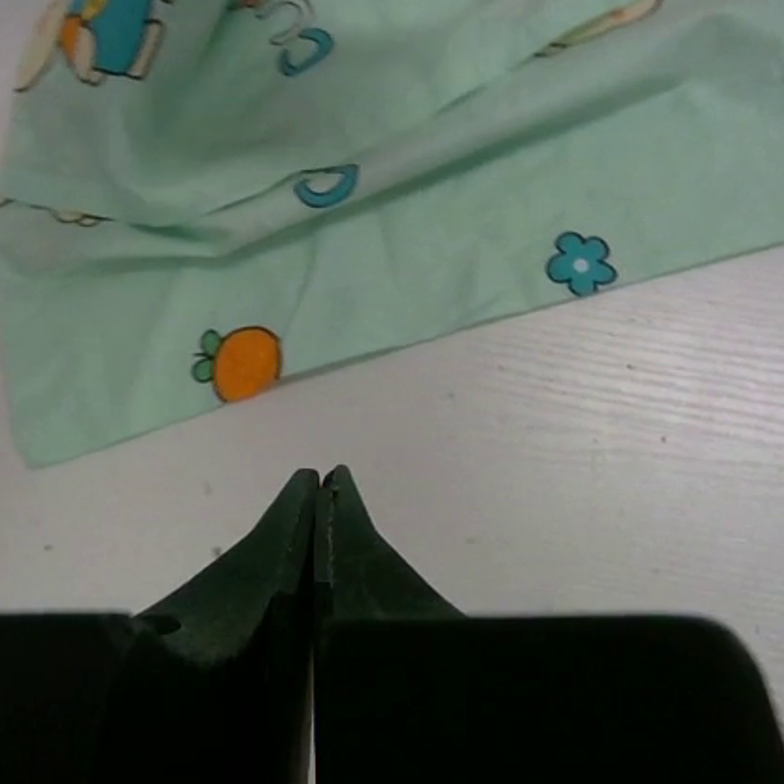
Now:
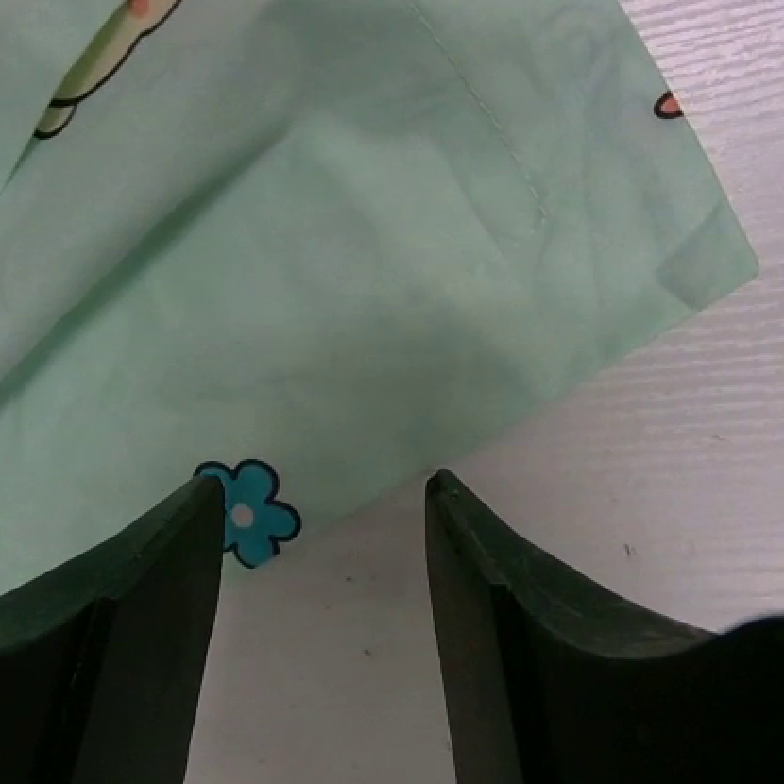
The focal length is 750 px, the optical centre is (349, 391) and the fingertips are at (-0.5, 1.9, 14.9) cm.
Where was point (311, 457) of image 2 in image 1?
[633, 243]
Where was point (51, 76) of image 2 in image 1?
[559, 30]
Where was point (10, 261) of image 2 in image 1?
[496, 104]
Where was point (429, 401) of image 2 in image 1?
[715, 227]
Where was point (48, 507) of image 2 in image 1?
[453, 236]
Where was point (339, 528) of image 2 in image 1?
[638, 285]
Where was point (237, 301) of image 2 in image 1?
[619, 156]
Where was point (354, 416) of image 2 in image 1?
[667, 226]
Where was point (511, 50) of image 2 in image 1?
out of view
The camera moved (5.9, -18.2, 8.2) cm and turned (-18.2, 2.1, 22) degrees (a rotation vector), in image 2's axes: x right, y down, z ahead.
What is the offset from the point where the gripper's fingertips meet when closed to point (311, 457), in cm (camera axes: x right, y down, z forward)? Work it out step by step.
In image 1: (633, 243)
Lens distortion: small
Corrected for the turn = (633, 243) rotated by (18.2, -2.1, -22) degrees = (507, -132)
Shift in y = -132 - 457 = -589 px
Pixels from centre = -132 - 391 = -523 px
Depth = (focal length * move down - pixels from centre * move ahead) / shift = (750 * (-18.2) - (-523) * 8.2) / (-589) = (-13650 - (-4288.6)) / (-589) = -9361.4 / (-589) = 15.9 cm
Right of the camera = (x - centre x) * depth / focal length = (311 - 349) * 15.9 / 750 = -0.8 cm
Down from the camera = (y - centre y) * depth / focal length = (457 - 391) * 15.9 / 750 = 1.4 cm
From the fingertips = (right, down, depth) - fingertips = (-0.8, 1.4, 15.9) - (-0.5, 1.9, 14.9) = (-0.3, -0.5, 1.0) cm
Between the fingers? maybe
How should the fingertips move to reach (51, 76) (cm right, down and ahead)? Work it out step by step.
In image 1: (559, 30)
Lens distortion: small
Corrected for the turn = (559, 30) rotated by (18.2, -2.1, -22) degrees = (340, -389)
Shift in y = -389 - 76 = -465 px
Pixels from centre = -389 - 391 = -780 px
Depth = (focal length * move down - pixels from centre * move ahead) / shift = (750 * (-18.2) - (-780) * 8.2) / (-465) = (-13650 - (-6396)) / (-465) = -7254 / (-465) = 15.6 cm
Right of the camera = (x - centre x) * depth / focal length = (51 - 349) * 15.6 / 750 = -6.2 cm
Down from the camera = (y - centre y) * depth / focal length = (76 - 391) * 15.6 / 750 = -6.6 cm
From the fingertips = (right, down, depth) - fingertips = (-6.2, -6.6, 15.6) - (-0.5, 1.9, 14.9) = (-5.7, -8.5, 0.7) cm
Between the fingers? no
